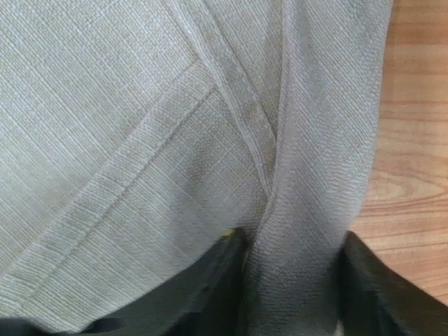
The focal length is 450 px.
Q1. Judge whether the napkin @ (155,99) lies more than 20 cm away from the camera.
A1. Nope

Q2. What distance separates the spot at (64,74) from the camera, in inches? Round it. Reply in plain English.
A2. Along the camera's viewing axis, the spot at (64,74) is 6 in out.

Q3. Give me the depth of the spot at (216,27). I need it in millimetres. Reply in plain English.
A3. From the viewpoint of this photo, the spot at (216,27) is 145 mm away.

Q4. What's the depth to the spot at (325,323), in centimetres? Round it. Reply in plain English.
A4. The camera is separated from the spot at (325,323) by 14 cm.

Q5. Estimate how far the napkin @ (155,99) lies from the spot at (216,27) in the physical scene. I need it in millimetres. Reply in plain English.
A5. A string stretched from the spot at (216,27) to the napkin @ (155,99) would measure 29 mm.

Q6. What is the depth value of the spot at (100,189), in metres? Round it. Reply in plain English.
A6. The depth of the spot at (100,189) is 0.15 m.

